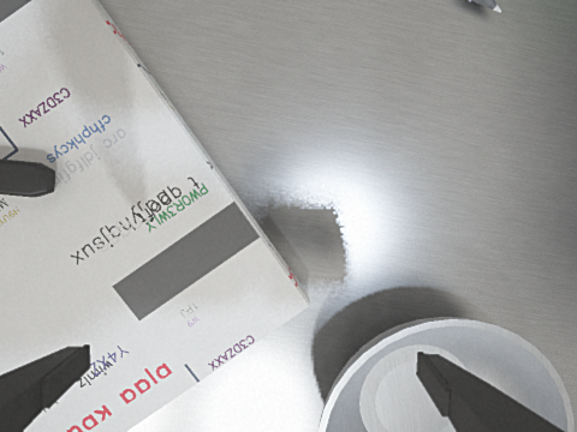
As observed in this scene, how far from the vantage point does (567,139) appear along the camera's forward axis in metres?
0.204

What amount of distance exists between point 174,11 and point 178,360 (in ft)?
0.547

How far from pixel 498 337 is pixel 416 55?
14.2 cm

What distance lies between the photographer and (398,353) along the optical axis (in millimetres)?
207

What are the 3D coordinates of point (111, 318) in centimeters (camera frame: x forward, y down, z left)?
(18.3, 4.8, 8.3)

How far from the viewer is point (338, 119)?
7.73 inches

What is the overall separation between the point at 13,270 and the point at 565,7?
0.295 m

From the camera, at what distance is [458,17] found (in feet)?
0.637

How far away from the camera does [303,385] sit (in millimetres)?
210

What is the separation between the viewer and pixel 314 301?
20.6cm

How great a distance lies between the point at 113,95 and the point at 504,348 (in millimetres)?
216

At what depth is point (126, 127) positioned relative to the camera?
174mm

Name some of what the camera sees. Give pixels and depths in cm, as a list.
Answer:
- bowl [404,399]: 21.0 cm
- USB stick [0,177]: 16.5 cm
- book [89,244]: 17.9 cm

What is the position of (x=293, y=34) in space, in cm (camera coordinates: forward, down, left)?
(19.1, -8.9, -0.3)

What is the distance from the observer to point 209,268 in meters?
0.183
